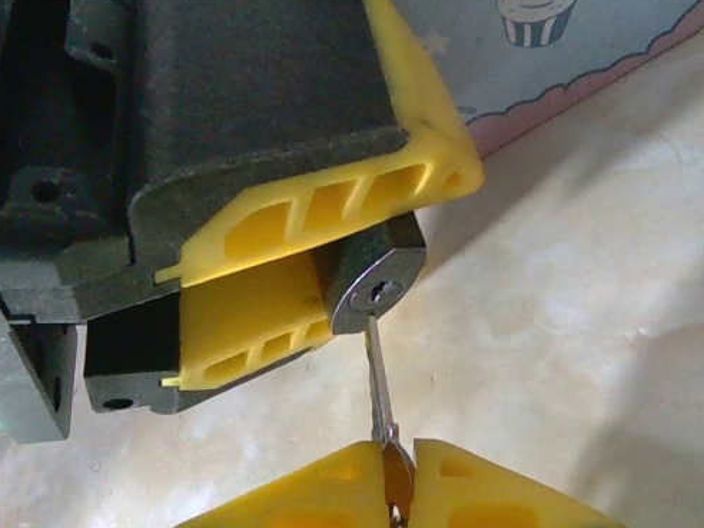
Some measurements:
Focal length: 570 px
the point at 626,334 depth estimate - 10.0 centimeters
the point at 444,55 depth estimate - 12.9 centimeters
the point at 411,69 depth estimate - 8.9 centimeters
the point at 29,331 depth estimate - 8.2 centimeters
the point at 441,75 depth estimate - 13.3 centimeters
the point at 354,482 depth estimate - 7.7 centimeters
